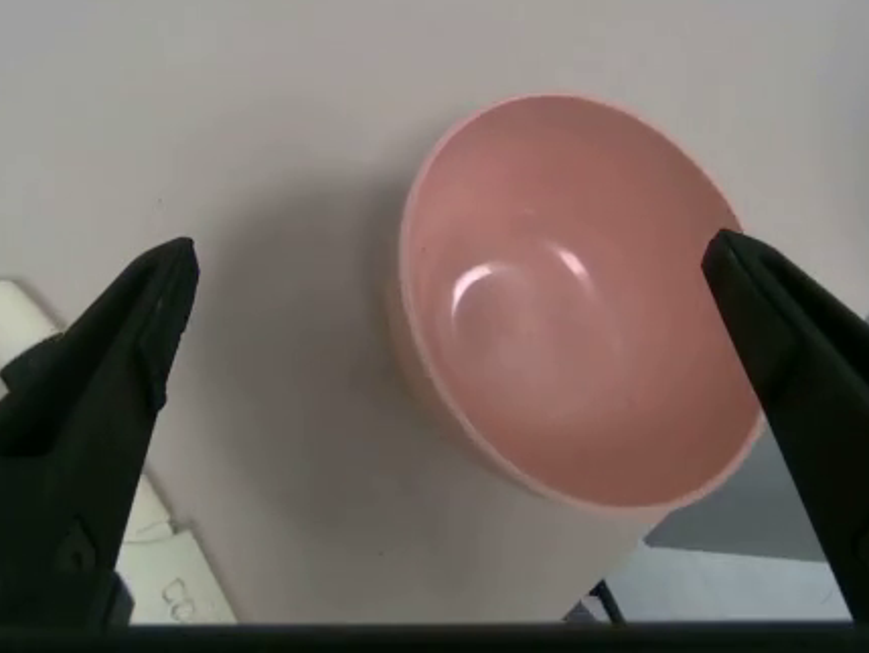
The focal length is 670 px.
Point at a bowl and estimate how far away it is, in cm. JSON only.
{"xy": [576, 370], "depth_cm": 29.2}
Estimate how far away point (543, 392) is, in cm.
28.7
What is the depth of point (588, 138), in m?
0.27
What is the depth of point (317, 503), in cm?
25.3
